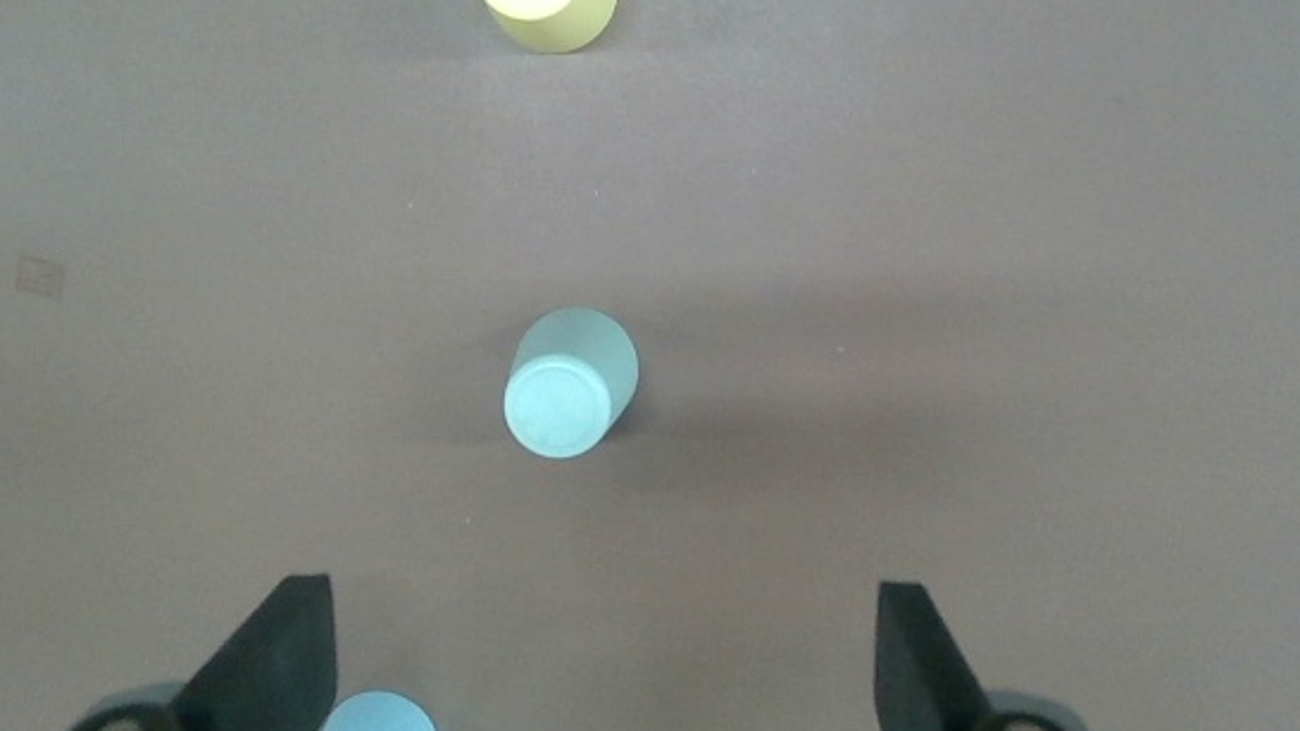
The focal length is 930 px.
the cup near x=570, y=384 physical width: 2.6 inches.
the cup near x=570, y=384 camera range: 18.9 inches.
